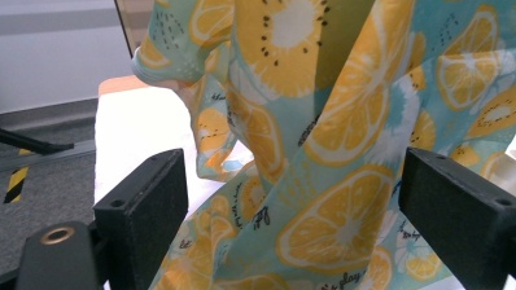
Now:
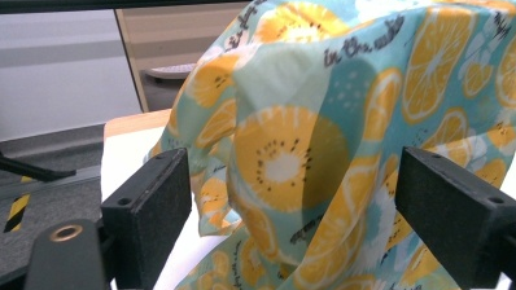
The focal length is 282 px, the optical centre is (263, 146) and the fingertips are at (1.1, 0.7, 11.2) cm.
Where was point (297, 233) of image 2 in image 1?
[307, 129]
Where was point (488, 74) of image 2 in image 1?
out of view
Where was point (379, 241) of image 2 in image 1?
[402, 132]
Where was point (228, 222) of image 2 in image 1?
[228, 169]
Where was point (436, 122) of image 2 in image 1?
[467, 14]
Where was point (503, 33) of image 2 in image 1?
out of view
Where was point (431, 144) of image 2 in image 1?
[457, 49]
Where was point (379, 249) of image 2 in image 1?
[402, 141]
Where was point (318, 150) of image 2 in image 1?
out of view
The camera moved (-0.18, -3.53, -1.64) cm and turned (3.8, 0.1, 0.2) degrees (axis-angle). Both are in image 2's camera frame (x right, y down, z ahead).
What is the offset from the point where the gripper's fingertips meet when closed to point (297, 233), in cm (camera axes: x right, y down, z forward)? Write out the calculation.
In image 1: (307, 129)
Lens distortion: small
Corrected for the turn = (307, 129) rotated by (-3.8, -0.1, -0.2) degrees = (306, 148)
Shift in y = 148 - 233 = -85 px
Pixels from centre = 148 - 146 = 2 px
Depth = (focal length * move down - pixels from centre * move ahead) / shift = (282 * (-3.53) - 2 * (-1.64)) / (-85) = (-995.46 - (-3.28)) / (-85) = -992.18 / (-85) = 11.7 cm
Right of the camera = (x - centre x) * depth / focal length = (297 - 263) * 11.7 / 282 = 1.4 cm
Down from the camera = (y - centre y) * depth / focal length = (233 - 146) * 11.7 / 282 = 3.6 cm
Offset = (right, down, depth) - fingertips = (1.4, 3.6, 11.7) - (1.1, 0.7, 11.2) = (0.3, 2.9, 0.5) cm
Between the fingers? no
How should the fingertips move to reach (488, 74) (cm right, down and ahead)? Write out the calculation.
In image 1: out of view, so can't triangulate
Depth: about 15.5 cm
Right of the camera: about 12.5 cm
Down from the camera: about -4.1 cm
Offset = (right, down, depth) - fingertips = (12.5, -4.1, 15.5) - (1.1, 0.7, 11.2) = (11.4, -4.8, 4.3) cm
Between the fingers? no
